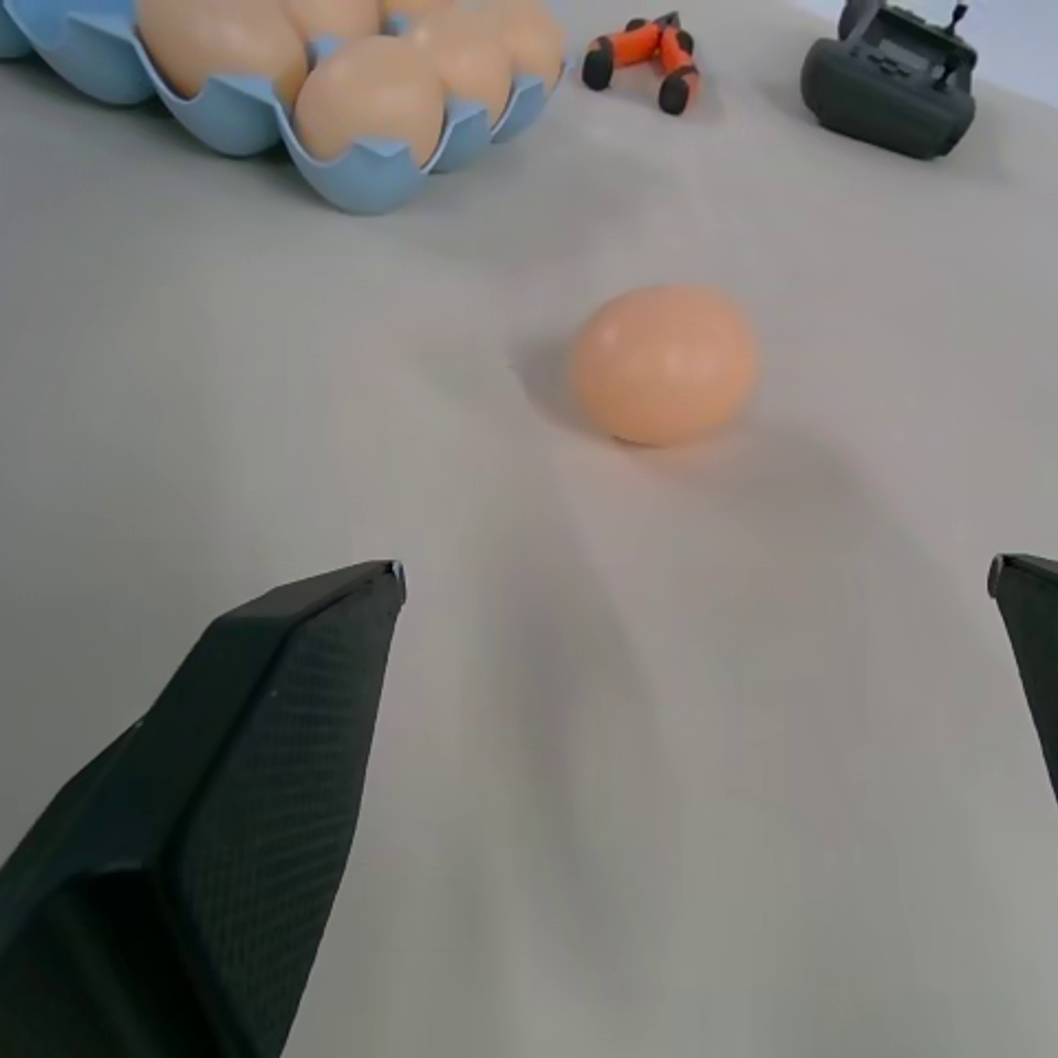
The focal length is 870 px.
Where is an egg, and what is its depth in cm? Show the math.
Location: (373, 89)
Endpoints: (301, 95), (444, 102)
Size in the image = √((444 − 301)² + (102 − 95)²) = 143 px
Real size ≈ 4.5 cm
Distance from the camera = focal length × real size ÷ size in the image = 870 × 4.5 ÷ 143 = 27.4 cm
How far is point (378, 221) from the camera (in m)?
0.31
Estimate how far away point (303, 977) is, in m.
0.07
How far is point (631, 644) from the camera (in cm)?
19.2
